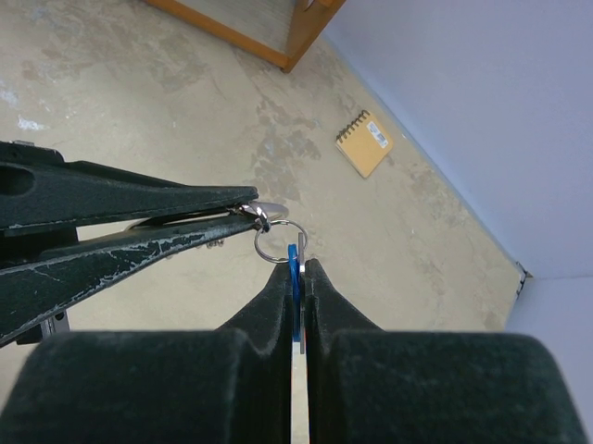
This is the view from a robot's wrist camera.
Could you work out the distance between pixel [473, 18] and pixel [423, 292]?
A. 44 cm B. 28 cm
A
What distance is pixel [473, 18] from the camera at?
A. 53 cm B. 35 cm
A
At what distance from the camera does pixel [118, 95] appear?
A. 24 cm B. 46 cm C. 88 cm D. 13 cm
B
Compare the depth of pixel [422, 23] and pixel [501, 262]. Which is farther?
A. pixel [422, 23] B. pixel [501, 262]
B
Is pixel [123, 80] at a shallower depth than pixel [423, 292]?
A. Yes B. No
A
